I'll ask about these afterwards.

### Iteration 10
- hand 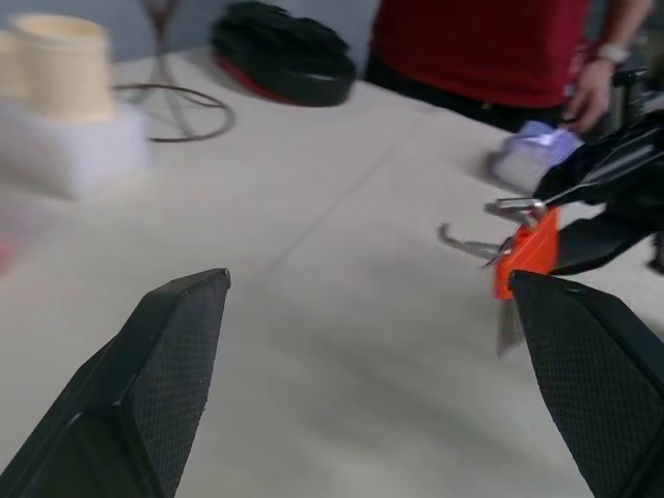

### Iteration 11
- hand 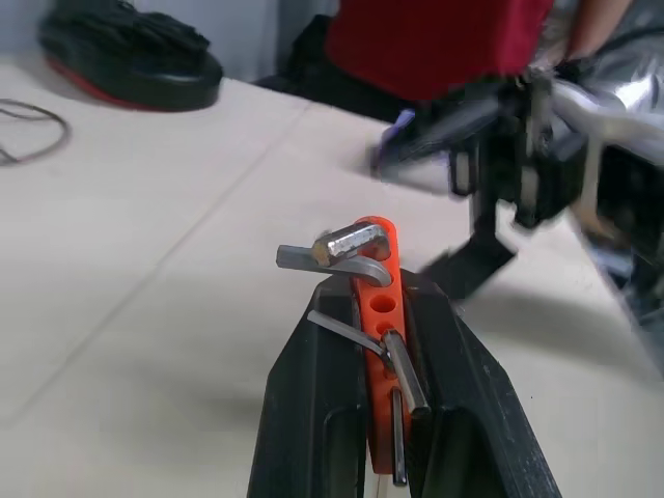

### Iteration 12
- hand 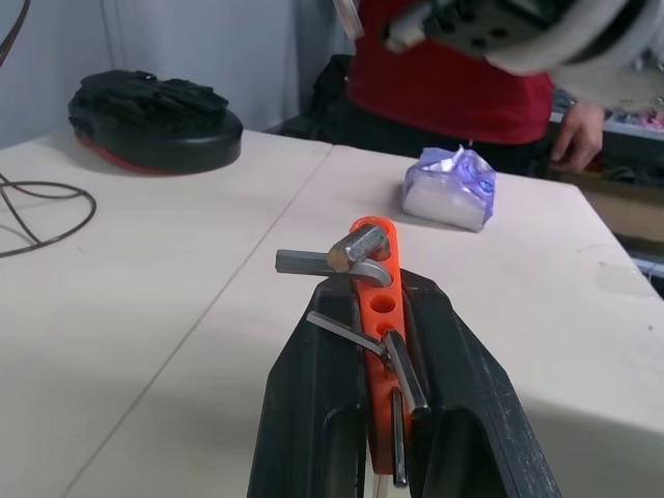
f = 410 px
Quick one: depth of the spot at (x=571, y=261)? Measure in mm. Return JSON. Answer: {"estimate_mm": 426}
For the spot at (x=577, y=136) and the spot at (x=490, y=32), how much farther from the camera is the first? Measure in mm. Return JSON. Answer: {"estimate_mm": 510}
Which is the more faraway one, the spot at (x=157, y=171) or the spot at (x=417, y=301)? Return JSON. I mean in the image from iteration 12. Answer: {"estimate": "spot at (x=157, y=171)"}
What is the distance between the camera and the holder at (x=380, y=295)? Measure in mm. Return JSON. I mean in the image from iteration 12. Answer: {"estimate_mm": 75}
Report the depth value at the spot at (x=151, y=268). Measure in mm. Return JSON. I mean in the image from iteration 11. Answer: {"estimate_mm": 279}
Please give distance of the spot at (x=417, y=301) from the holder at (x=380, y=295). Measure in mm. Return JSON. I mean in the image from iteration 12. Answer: {"estimate_mm": 8}
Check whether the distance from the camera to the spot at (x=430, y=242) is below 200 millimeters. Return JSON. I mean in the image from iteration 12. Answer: {"estimate": false}
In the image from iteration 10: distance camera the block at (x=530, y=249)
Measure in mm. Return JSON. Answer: {"estimate_mm": 137}
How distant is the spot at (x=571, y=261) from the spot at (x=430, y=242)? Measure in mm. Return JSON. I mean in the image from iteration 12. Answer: {"estimate_mm": 151}
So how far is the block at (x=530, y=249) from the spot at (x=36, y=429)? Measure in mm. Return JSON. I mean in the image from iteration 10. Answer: {"estimate_mm": 137}
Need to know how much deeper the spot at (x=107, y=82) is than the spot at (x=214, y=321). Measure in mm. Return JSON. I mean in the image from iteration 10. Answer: {"estimate_mm": 217}
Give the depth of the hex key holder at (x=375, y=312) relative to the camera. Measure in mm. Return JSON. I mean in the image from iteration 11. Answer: {"estimate_mm": 71}
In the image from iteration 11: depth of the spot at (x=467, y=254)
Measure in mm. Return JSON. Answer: {"estimate_mm": 209}
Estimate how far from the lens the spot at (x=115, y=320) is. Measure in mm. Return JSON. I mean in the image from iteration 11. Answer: {"estimate_mm": 238}
